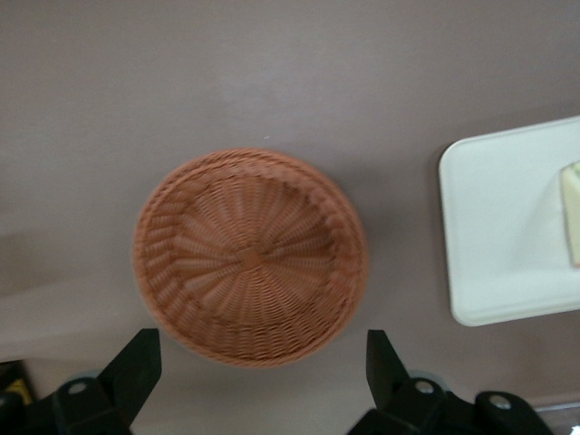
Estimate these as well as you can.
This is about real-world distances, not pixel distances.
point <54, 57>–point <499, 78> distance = 55.0 centimetres
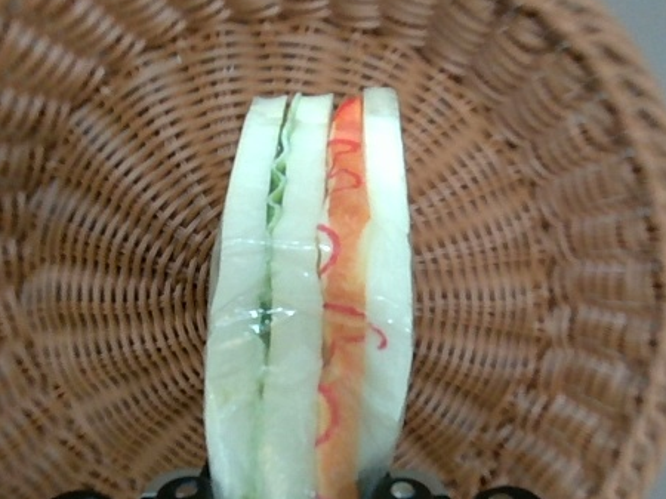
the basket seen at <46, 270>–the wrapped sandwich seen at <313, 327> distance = 15.6 centimetres
